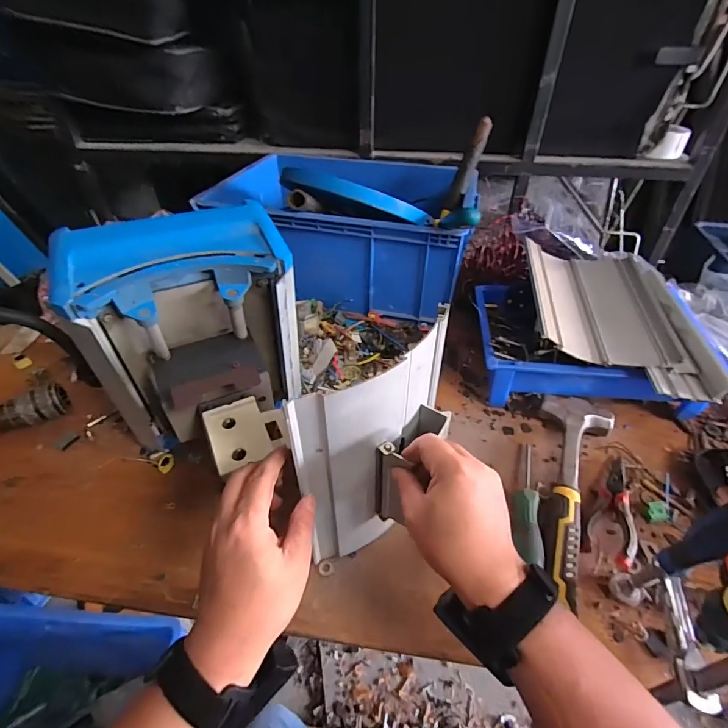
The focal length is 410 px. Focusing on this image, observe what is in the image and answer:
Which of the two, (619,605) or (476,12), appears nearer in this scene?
(619,605)

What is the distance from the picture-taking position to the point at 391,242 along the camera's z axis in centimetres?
67.1

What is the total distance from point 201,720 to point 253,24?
1.20 m

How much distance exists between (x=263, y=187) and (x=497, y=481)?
2.689ft

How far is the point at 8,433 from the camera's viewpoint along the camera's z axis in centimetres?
55.9

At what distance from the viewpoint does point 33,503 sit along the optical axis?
0.50 meters

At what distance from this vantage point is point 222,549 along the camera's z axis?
281 millimetres

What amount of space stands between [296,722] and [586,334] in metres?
0.64

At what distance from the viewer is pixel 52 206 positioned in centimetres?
119.7

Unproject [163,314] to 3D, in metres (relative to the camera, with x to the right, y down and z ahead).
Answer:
(-0.202, -0.050, 0.416)

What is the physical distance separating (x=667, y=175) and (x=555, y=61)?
0.36 meters

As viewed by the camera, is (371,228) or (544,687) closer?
(544,687)

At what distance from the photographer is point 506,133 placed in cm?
88.3

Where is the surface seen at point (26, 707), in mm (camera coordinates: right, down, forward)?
(-642, 653, 784)

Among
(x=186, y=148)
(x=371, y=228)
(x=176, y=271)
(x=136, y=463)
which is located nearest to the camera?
(x=176, y=271)

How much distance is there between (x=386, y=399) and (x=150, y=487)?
359mm

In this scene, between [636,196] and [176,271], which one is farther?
[636,196]

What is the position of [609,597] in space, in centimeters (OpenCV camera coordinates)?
(24.9, 23.8, 41.9)

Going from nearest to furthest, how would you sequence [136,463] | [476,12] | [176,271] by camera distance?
[176,271] → [136,463] → [476,12]

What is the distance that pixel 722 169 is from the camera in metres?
1.35

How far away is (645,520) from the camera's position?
478 millimetres

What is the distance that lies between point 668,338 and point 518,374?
18.8 cm

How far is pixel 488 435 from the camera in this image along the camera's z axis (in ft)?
1.88
